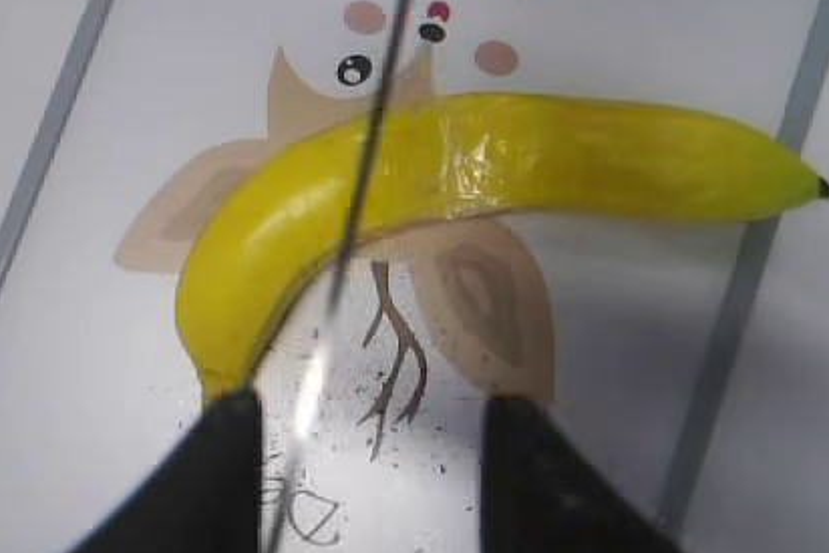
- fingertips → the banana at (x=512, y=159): 159 mm
